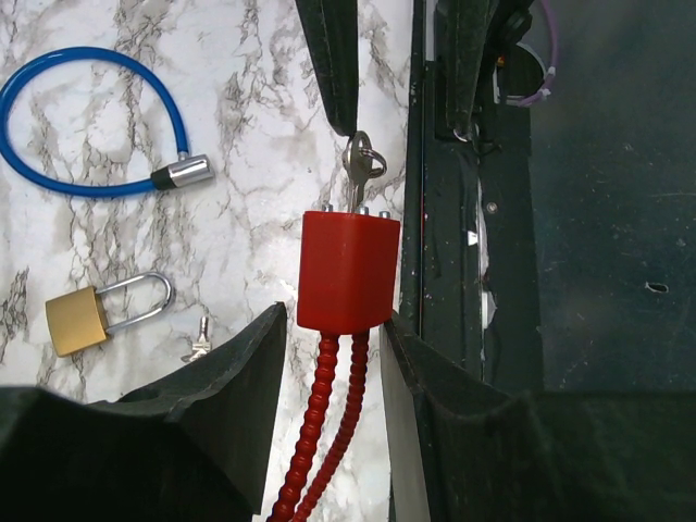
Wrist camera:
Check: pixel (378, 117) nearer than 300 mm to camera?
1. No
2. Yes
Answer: 1.
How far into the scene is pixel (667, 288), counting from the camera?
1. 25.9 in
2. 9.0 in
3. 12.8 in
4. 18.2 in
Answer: 4.
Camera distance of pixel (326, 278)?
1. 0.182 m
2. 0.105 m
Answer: 2.
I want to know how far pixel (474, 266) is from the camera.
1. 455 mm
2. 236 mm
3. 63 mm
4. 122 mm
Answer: 1.
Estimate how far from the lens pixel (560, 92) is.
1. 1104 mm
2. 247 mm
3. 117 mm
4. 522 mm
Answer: 4.
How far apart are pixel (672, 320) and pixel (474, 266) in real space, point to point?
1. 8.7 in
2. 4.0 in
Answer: 1.
